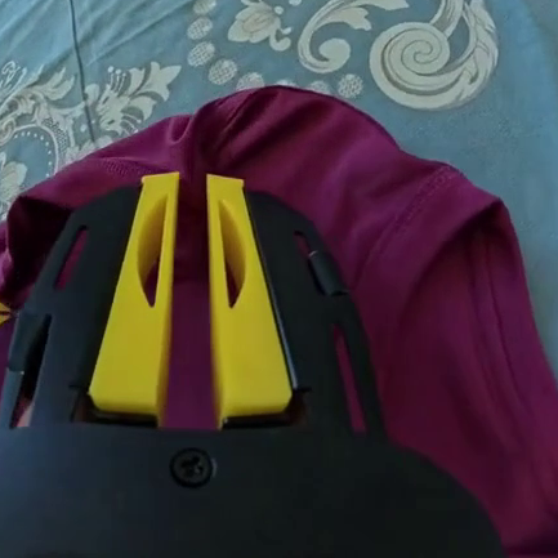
i need the depth for point x=431, y=250
(in m) Digits only.
0.165
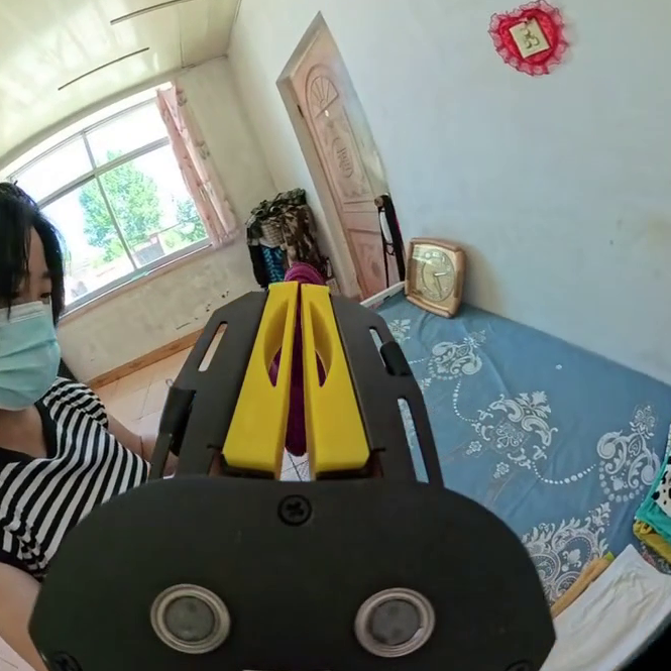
i need the depth for point x=237, y=202
(in m) Digits only.
2.966
